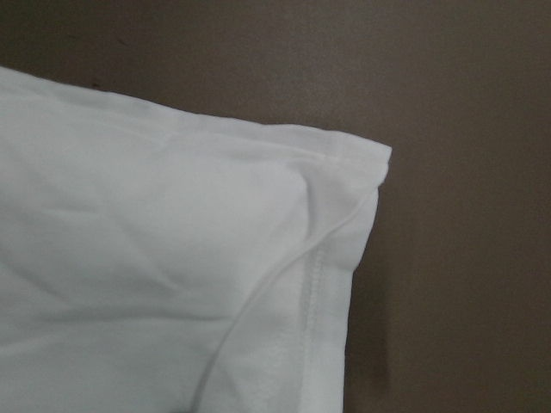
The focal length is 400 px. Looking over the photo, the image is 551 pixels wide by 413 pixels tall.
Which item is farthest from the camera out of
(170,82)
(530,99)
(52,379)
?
(530,99)

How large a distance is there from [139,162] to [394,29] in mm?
141

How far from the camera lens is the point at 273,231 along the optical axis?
0.461ft

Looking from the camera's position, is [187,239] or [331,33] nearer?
[187,239]

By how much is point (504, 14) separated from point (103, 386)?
0.857 ft

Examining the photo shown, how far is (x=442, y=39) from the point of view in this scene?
0.203m

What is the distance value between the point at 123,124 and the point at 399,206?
12.0 cm

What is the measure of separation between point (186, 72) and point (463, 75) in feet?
0.457

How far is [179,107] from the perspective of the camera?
159 millimetres

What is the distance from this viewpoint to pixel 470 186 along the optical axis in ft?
0.635

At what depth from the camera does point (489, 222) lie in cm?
19.3

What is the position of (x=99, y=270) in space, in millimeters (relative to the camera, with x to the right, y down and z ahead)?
(-54, 20, 121)

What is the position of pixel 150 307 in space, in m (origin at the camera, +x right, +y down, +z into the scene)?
(-0.040, 0.033, 0.126)

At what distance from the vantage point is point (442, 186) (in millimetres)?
189

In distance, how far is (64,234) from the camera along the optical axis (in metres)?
0.117

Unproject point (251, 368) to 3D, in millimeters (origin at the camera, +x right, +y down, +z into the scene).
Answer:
(-8, 55, 134)

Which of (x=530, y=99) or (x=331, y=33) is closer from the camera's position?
(x=331, y=33)

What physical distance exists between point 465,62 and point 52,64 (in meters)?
0.191

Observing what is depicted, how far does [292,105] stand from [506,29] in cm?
13.8

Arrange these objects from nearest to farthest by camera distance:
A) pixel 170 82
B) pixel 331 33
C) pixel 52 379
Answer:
pixel 52 379 < pixel 170 82 < pixel 331 33

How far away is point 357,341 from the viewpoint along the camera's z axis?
0.539 ft

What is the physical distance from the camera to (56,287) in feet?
0.391

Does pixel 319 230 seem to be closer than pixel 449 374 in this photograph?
Yes
